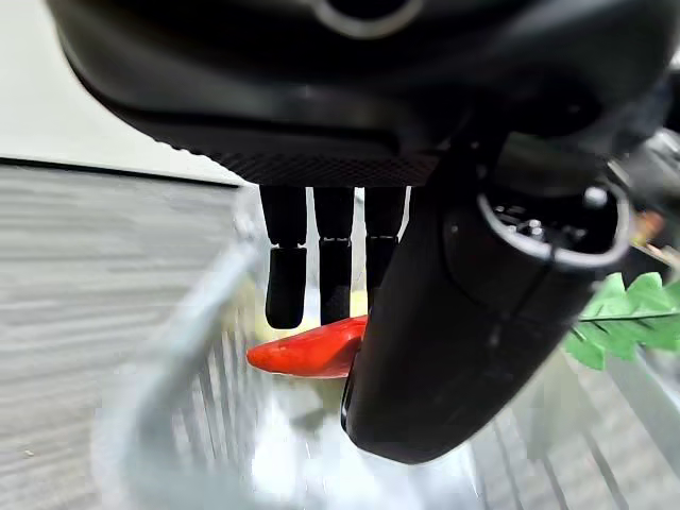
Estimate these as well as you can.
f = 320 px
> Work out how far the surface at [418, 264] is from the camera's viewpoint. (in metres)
0.068 metres.
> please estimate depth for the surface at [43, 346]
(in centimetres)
72.0 centimetres.
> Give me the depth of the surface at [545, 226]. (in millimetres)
61 millimetres.
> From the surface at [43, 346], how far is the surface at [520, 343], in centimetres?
99.6 centimetres.
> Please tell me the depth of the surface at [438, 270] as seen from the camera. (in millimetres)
65 millimetres.
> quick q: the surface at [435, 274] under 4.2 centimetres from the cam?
No.
